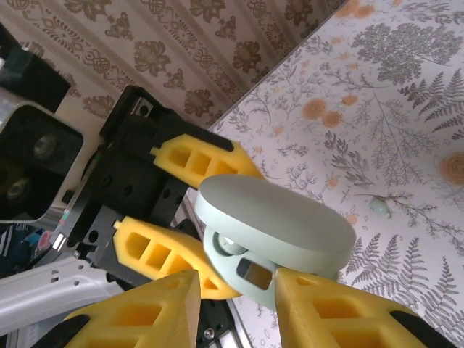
Input: Measure how much further back the spot at pixel <300, 55> is relative to the spot at pixel <164, 313>. Answer in centimetres.
Output: 46.7 cm
Input: Please report the distance between the lens and the spot at pixel <420, 296>. Answer in centimetres.
Output: 28.2 cm
Input: Tell me how far into the scene the case @ <254, 274> sits, measured from the camera. Answer in centimetres.
Output: 11.2 cm
Input: Using depth, how far is the spot at pixel <420, 296> from the spot at pixel <290, 178> (centimetres)?
Output: 21.3 cm
